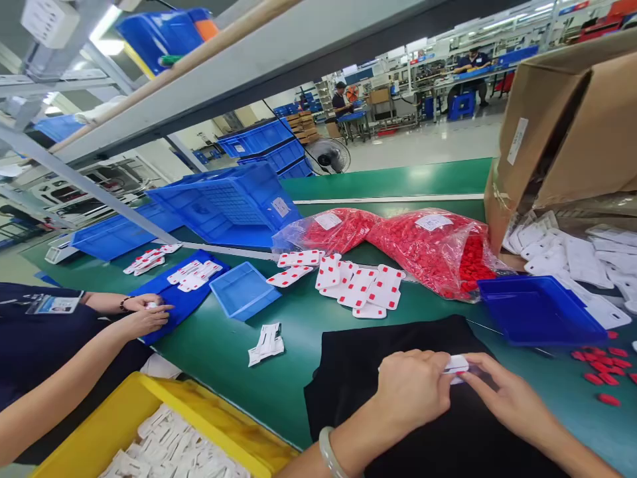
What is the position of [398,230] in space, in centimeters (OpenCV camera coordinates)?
(20.8, -2.9, 52.5)

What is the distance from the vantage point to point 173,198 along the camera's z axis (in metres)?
0.859

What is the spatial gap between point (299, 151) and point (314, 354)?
5.871ft

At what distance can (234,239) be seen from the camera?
1059 mm

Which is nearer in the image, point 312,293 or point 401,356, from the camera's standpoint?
point 401,356

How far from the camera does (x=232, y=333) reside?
0.533 m

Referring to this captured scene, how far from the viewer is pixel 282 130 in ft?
5.081

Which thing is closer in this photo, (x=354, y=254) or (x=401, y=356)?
(x=401, y=356)

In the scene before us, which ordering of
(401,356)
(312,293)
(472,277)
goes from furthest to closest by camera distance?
(312,293) → (472,277) → (401,356)

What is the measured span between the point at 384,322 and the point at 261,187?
0.566 meters

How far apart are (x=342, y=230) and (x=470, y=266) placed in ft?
1.173

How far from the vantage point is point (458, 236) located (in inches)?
16.13

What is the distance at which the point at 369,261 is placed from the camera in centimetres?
57.5

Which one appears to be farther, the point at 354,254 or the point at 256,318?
the point at 354,254

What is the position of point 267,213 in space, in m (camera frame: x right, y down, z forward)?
(-0.151, -0.102, 0.633)

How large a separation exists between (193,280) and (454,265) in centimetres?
79.2

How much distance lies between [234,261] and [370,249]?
52.1 centimetres

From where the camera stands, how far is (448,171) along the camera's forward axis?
17.283 ft

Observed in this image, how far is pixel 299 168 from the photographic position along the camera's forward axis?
1.748 meters

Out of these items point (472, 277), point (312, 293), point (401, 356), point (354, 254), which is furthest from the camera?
point (354, 254)

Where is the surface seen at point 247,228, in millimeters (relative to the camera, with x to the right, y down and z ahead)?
(-356, -70, 1081)

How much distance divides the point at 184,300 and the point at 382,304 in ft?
2.072

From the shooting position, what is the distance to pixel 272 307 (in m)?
0.555
